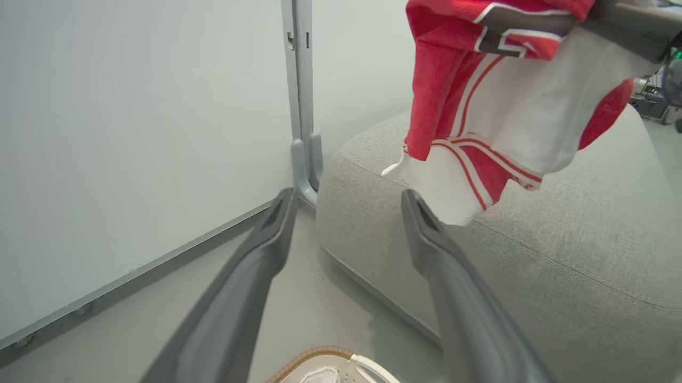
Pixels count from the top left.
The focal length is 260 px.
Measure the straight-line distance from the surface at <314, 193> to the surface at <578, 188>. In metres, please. 0.625
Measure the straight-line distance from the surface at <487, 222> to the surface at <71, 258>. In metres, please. 0.738
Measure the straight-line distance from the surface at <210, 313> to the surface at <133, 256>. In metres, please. 0.667
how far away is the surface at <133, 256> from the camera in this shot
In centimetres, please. 56.0
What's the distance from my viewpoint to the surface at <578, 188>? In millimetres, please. 356
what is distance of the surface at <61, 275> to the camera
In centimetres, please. 46.8
